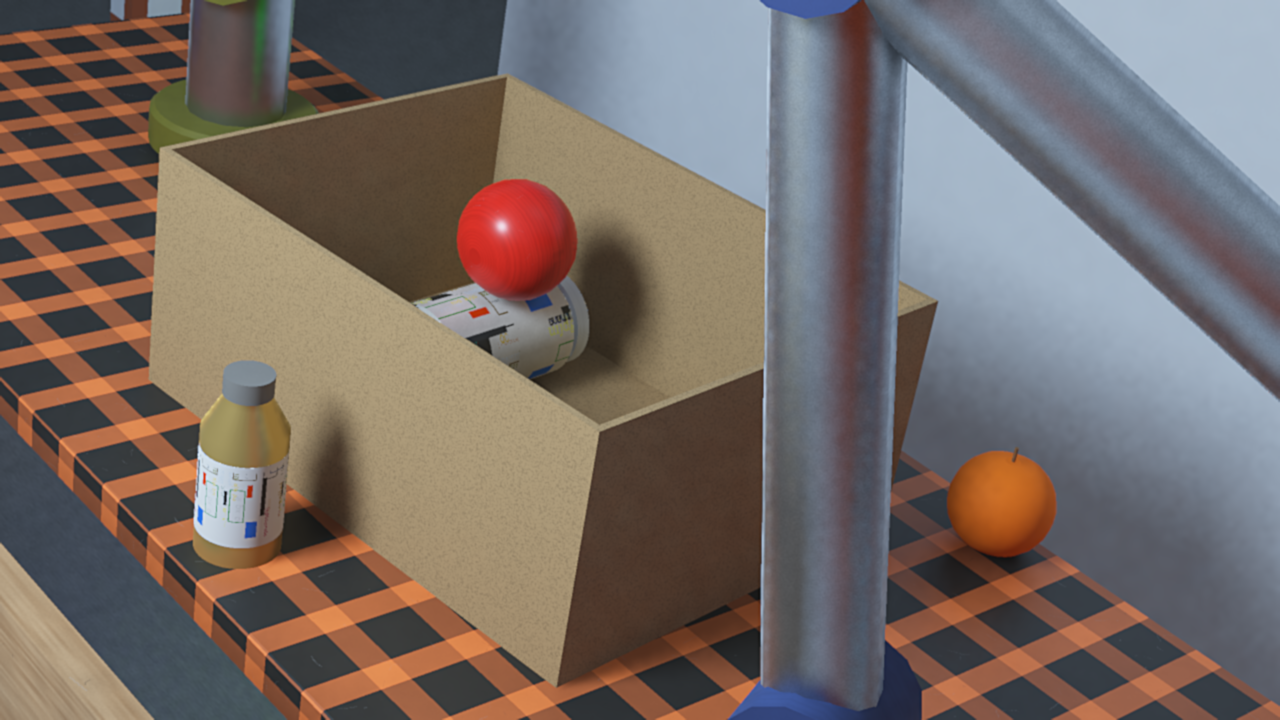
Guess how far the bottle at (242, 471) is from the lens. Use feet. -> 4.0 ft
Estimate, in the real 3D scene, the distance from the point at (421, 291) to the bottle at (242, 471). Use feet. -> 1.3 ft
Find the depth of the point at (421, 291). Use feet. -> 5.2 ft
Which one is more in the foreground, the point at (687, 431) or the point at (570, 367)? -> the point at (687, 431)
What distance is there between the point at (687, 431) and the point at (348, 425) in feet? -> 0.7 ft
